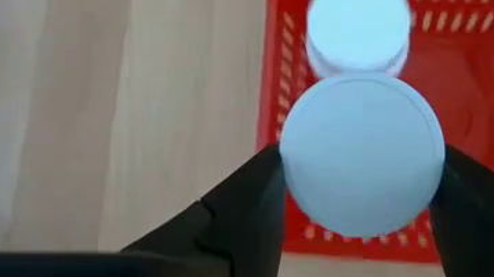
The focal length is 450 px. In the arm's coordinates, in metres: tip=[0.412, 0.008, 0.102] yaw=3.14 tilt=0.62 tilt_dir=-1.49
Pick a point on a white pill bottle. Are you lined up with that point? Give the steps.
White pill bottle: at (362, 155)
Where the gripper would land if lowered straight down: (342, 164)
Error right in the image ≈ 0.004 m
Error up in the image ≈ 0.000 m
Image right, in the arm's axes = (cos(yaw), sin(yaw)) = (cos(3.14), sin(3.14)) = (-1.000, 0.002)
Image up, in the arm's axes = (-sin(yaw), cos(yaw)) = (-0.002, -1.000)
Move = error right × image right + error up × image up = 0.004 × (-1.000, 0.002) + 0.000 × (-0.002, -1.000) = (-0.004, 0.000) m
Goal = tip + move = (0.412, 0.008) + (-0.004, 0.000) = (0.408, 0.008) m
Length of the move = √((-0.004)² + 0.000²) = 0.004 m
Lined up (within 0.02 m)? 0.004 < 0.02, so yes
